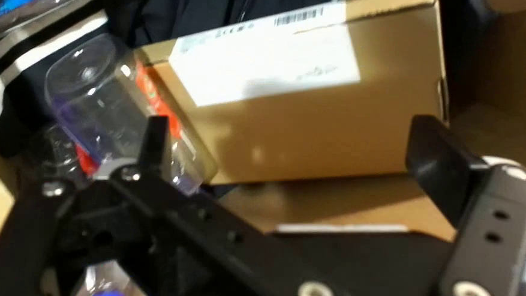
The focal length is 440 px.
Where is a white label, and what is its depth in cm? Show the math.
Location: (280, 54)
Endpoints: (178, 76), (350, 41)
Span in the image = √((350 - 178)² + (76 - 41)²) = 176 px
True span ≈ 12.4 cm
Depth = focal length · true span / span in the image = 440 · 12.4 / 176 = 31.0 cm
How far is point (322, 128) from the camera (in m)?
0.333
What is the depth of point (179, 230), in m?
0.088
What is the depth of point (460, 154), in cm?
12.9
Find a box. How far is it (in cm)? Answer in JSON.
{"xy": [298, 85], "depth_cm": 30.8}
